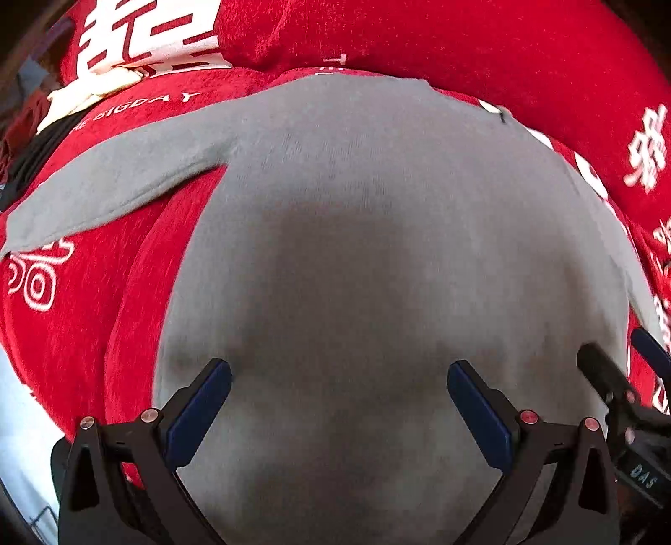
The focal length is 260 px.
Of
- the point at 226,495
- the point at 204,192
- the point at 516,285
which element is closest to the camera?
the point at 226,495

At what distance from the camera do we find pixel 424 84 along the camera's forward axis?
237 millimetres

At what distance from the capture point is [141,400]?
0.118 meters

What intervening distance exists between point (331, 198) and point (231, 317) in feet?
0.293

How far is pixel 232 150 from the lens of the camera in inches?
6.32

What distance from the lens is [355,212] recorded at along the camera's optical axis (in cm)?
14.9

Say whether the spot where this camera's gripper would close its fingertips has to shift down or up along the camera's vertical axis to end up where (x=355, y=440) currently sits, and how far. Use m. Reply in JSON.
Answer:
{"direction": "down", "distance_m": 0.042}

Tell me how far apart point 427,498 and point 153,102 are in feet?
1.525

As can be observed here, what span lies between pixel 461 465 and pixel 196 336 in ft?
0.535

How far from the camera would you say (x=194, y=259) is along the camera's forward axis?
0.132 meters

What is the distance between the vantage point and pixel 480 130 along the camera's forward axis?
0.699ft

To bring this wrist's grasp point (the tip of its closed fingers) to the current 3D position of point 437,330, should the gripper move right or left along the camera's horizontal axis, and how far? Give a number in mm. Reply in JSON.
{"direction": "right", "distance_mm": 54}

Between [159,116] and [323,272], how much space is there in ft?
0.927

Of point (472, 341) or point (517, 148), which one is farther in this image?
point (517, 148)

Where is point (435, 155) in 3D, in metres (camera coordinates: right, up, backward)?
(0.080, 0.104, -0.179)

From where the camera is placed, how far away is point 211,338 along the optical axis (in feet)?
0.396

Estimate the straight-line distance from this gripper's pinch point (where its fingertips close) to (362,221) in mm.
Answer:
75

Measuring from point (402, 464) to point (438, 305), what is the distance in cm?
8.8

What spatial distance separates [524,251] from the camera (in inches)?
6.00

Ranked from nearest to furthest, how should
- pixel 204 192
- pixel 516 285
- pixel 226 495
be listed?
pixel 226 495 < pixel 516 285 < pixel 204 192

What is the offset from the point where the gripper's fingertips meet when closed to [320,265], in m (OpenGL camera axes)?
(-0.008, 0.045, -0.006)

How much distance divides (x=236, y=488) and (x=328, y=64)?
44.8cm

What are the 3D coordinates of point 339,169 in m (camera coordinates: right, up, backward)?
(0.002, 0.077, -0.161)

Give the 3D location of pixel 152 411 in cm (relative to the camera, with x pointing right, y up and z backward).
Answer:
(-6.2, -4.3, -6.4)

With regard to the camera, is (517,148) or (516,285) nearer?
(516,285)

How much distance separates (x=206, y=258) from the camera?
13.3 centimetres
